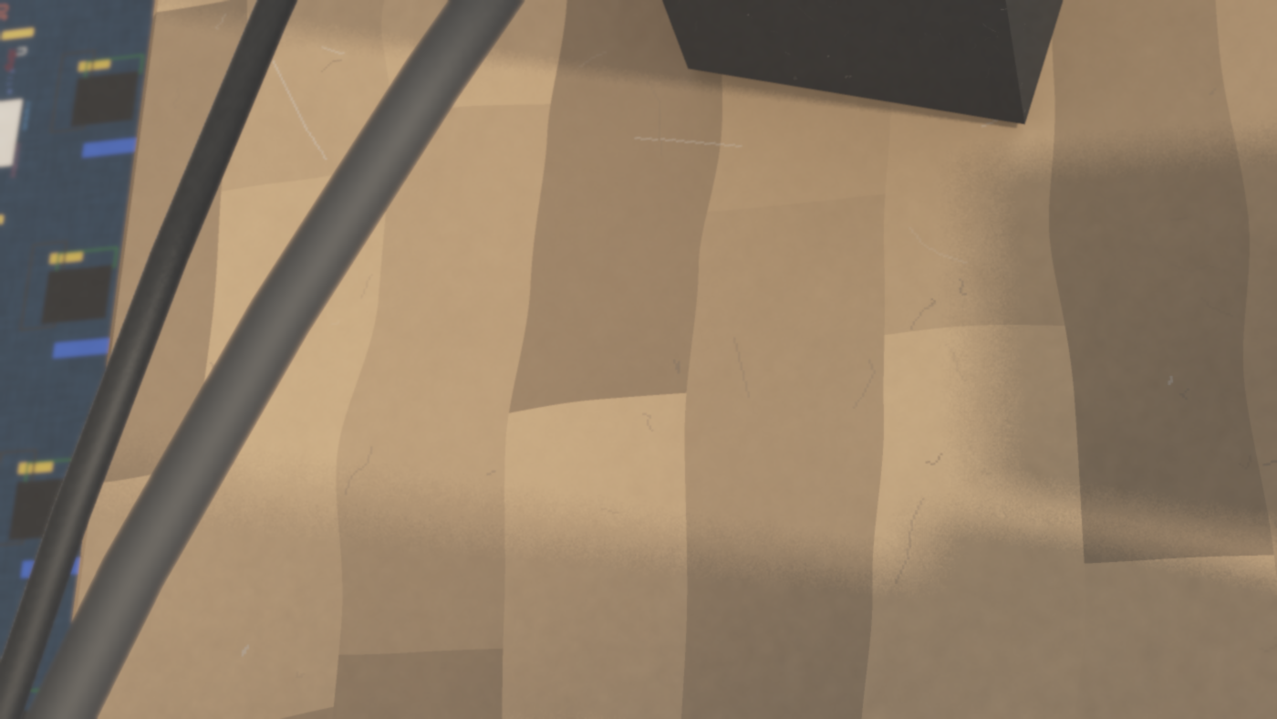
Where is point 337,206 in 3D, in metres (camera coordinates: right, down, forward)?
(-0.024, -0.012, 0.186)

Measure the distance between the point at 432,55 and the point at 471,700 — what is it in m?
0.305

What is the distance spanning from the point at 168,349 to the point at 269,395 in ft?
1.171

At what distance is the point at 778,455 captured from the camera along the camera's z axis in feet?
1.599

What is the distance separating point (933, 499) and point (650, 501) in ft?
0.195

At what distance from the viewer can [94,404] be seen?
0.812 ft

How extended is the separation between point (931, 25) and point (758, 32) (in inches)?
1.70

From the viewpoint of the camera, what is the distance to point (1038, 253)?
494 mm

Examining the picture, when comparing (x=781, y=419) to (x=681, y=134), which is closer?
(x=781, y=419)

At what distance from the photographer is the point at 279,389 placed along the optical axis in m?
0.523

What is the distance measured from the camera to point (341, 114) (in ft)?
1.814

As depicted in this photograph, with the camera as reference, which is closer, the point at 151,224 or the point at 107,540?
the point at 107,540

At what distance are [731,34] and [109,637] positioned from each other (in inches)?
13.68

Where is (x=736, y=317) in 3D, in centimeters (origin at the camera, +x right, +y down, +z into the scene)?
(2.1, -0.9, 50.4)

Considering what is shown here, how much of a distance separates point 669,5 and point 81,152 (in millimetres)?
1178

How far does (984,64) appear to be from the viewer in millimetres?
490

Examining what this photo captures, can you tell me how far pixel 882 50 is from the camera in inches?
19.63

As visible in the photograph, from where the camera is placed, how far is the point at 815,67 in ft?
1.686

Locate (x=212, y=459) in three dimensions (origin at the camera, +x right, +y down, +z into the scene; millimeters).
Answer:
(-34, 8, 184)

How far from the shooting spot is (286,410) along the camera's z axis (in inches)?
20.47
